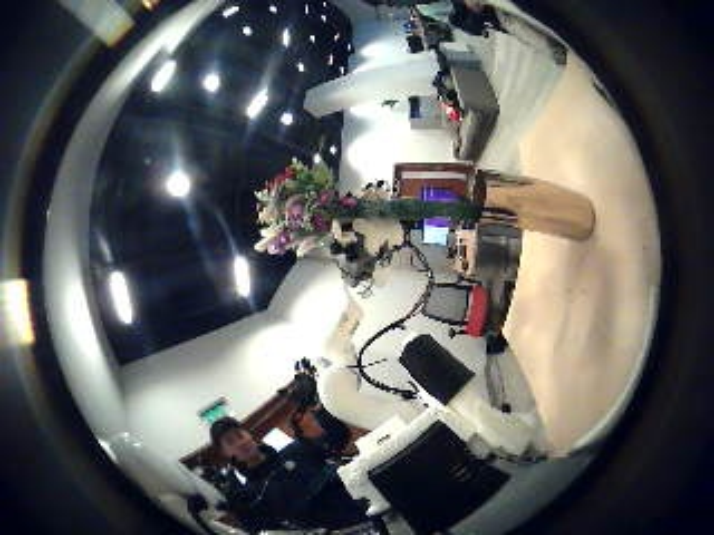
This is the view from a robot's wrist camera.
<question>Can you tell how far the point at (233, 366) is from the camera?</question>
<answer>Around 152.9cm</answer>
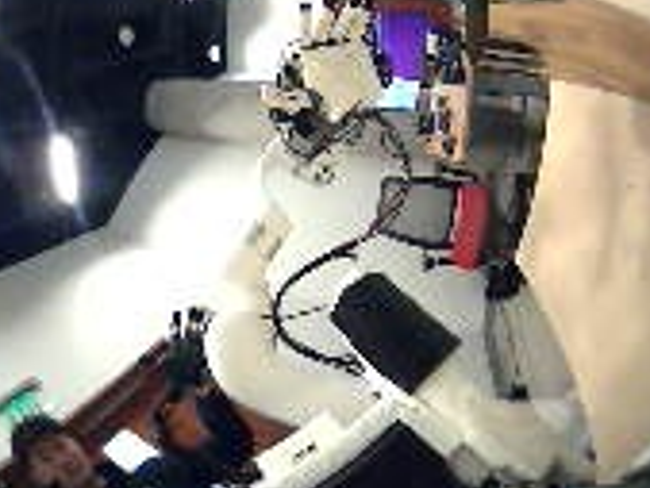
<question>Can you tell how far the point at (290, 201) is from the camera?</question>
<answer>Around 239.1cm</answer>
